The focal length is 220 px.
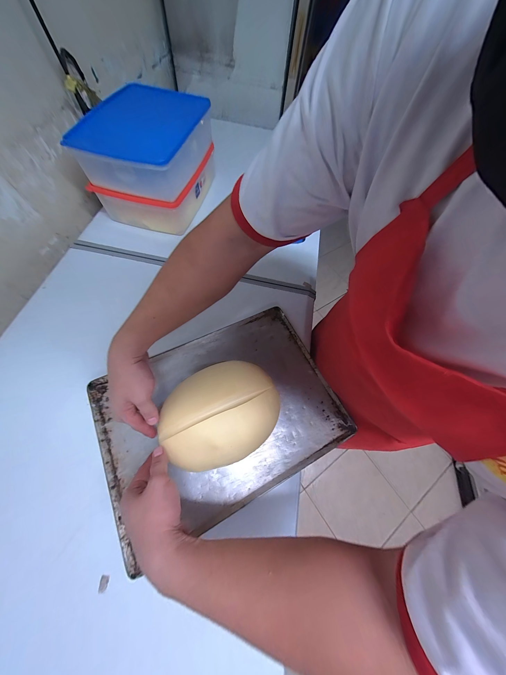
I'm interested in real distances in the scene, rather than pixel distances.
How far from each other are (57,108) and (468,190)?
3.187 feet

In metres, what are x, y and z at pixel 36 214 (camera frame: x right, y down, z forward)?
(-0.571, -0.325, 0.570)

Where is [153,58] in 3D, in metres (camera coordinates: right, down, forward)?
(-0.404, -1.132, 0.878)

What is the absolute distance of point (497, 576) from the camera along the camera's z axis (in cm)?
12.8

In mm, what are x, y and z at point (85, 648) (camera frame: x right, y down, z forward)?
(-260, 483, 336)

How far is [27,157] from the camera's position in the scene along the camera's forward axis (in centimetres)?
51.8

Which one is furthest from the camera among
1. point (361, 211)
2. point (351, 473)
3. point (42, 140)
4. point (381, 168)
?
point (351, 473)

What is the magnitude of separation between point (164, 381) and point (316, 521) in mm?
1202

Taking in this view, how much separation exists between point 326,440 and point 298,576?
0.827 feet

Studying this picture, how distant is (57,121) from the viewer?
0.544 metres

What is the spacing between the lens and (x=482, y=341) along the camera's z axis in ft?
0.482

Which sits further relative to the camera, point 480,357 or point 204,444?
point 204,444

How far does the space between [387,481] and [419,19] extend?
5.364ft

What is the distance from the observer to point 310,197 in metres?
0.217

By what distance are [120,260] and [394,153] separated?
0.653 m

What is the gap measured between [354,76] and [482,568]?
336 mm

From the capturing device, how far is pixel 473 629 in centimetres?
12.7

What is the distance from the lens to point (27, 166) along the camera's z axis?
0.525 m

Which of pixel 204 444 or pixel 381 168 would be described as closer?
pixel 381 168

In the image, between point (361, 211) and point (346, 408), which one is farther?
point (346, 408)

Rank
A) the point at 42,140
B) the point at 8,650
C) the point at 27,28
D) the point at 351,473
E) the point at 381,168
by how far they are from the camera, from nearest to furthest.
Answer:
the point at 381,168
the point at 8,650
the point at 27,28
the point at 42,140
the point at 351,473

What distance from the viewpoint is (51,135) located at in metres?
0.550

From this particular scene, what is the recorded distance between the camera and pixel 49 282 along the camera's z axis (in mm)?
551
